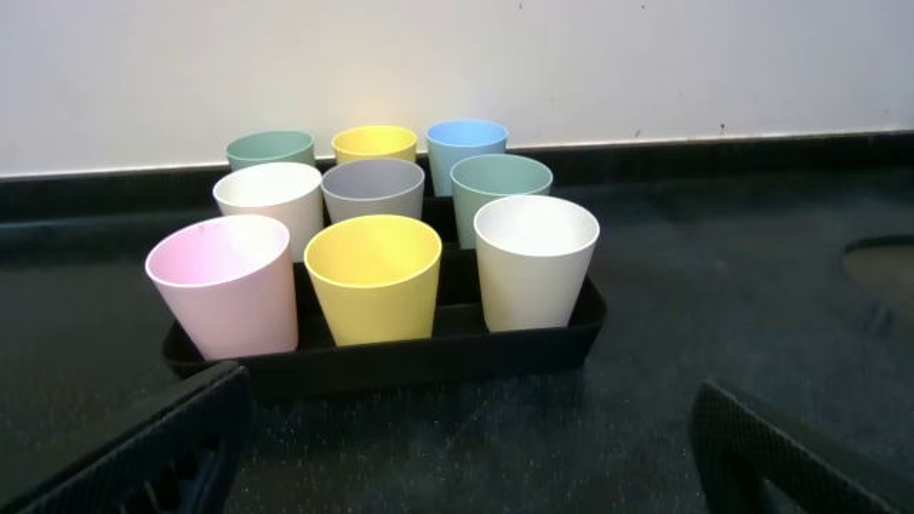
To increase the gap between the white cup at (537, 230) and the yellow cup at (373, 256) by moving only the white cup at (537, 230), do I sweep it right or left in the image? right
If the white cup at (537, 230) is towed to the left on screen, is it being pulled toward the yellow cup at (373, 256)? yes
